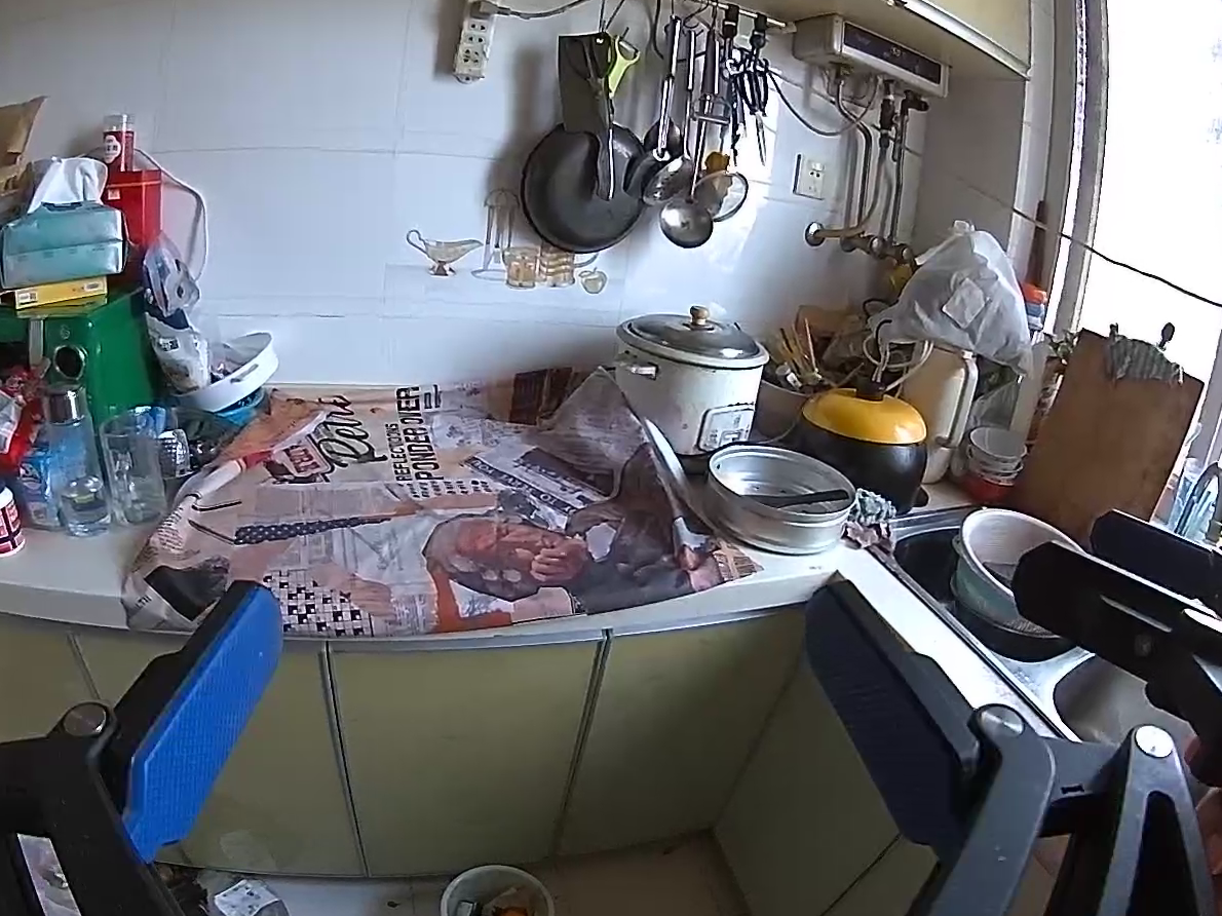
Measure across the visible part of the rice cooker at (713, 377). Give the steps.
True span ≈ 22.3 cm
Edges: (624, 395), (765, 367)
Apparent span = √((765 − 624)² + (395 − 367)²) = 144 px
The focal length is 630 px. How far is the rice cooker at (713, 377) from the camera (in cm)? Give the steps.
Distance from the camera = focal length × true span / apparent span = 630 × 22.3 / 144 = 97.6 cm
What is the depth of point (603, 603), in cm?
66.5
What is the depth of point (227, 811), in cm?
72.5
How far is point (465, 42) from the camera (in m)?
0.89
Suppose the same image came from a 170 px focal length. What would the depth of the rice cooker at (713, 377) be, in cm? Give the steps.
Distance from the camera = focal length × true span / apparent span = 170 × 22.3 / 144 = 26.3 cm
